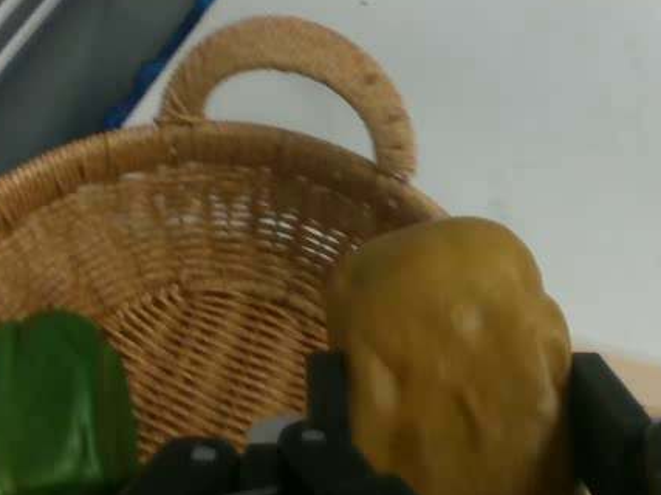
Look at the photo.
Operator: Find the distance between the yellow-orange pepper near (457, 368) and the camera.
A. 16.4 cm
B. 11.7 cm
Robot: A
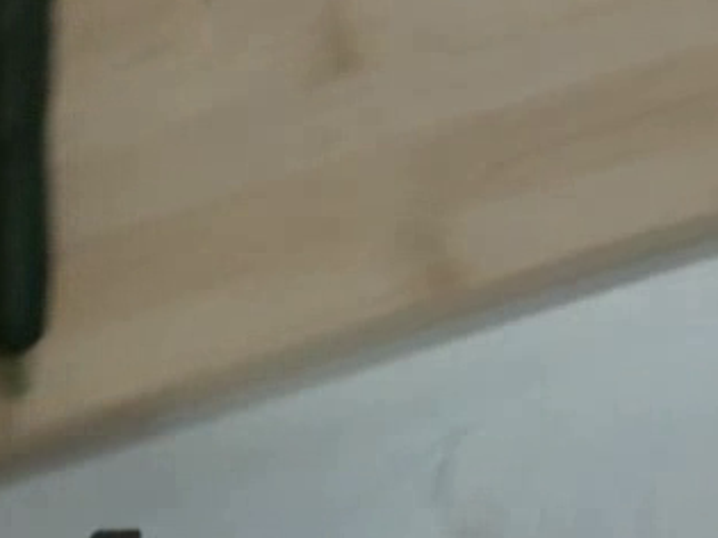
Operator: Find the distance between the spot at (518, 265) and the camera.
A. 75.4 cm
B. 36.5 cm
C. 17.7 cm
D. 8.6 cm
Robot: B
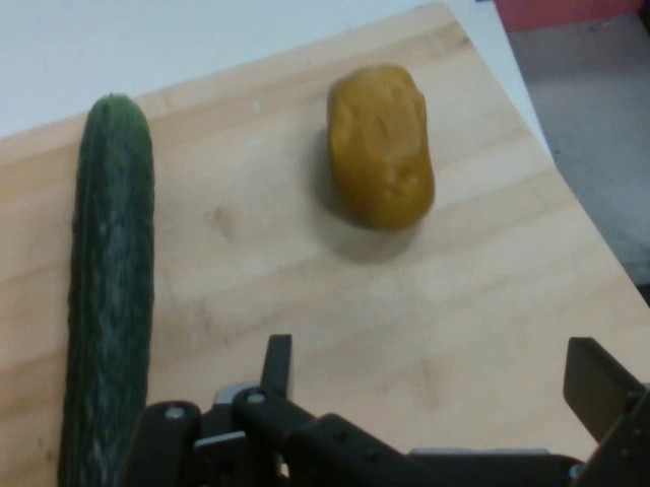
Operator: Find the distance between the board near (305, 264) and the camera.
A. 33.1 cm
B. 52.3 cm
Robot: A
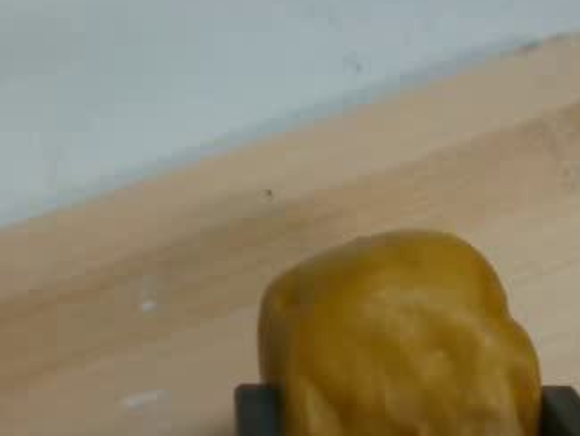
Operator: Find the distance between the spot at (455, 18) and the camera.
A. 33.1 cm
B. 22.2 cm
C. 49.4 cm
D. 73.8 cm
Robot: A
